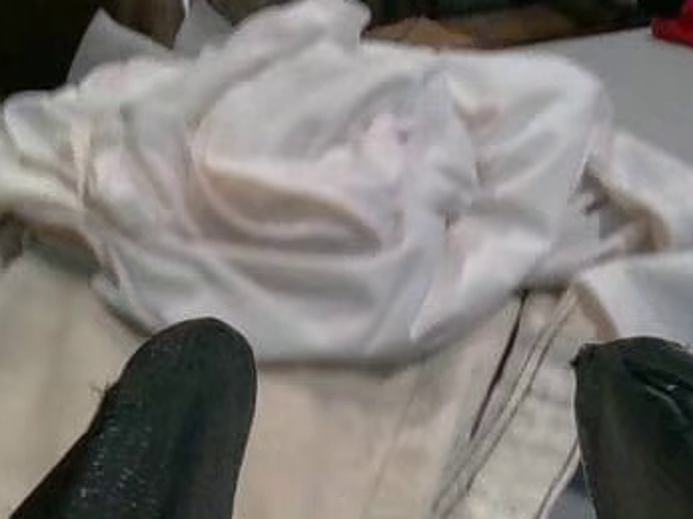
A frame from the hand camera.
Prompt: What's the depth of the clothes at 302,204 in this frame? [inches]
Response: 10.9 inches

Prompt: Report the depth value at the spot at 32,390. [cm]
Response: 26.1 centimetres

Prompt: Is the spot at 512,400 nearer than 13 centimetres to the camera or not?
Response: No

